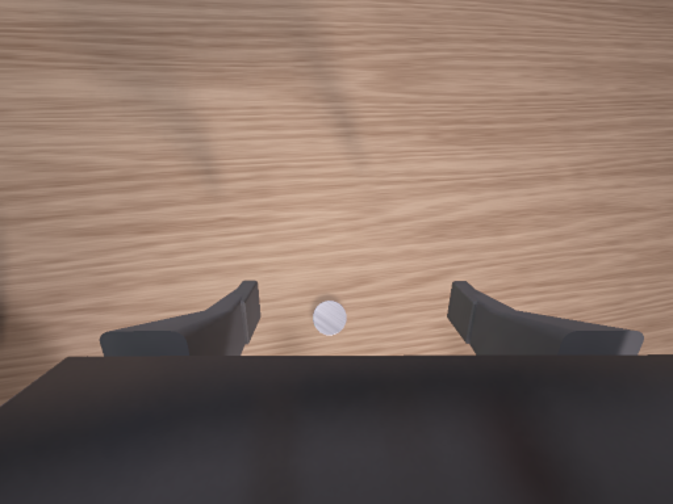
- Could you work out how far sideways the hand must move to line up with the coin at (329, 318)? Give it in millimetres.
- 11 mm to the left
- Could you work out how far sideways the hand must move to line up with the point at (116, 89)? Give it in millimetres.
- 135 mm to the left
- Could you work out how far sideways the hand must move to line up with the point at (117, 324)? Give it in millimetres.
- 117 mm to the left
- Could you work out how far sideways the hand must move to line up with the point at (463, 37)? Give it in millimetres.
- 89 mm to the right
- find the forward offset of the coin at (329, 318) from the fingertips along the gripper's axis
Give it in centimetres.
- about 2.9 cm
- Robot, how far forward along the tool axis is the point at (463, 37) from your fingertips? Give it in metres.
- about 0.140 m
